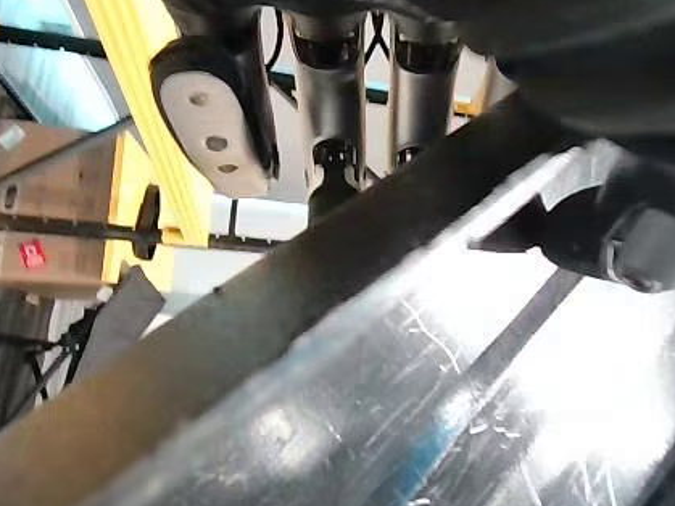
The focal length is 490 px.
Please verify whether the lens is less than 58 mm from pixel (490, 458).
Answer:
no
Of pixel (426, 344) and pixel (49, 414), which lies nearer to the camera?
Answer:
pixel (49, 414)
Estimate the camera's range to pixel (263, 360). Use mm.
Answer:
76
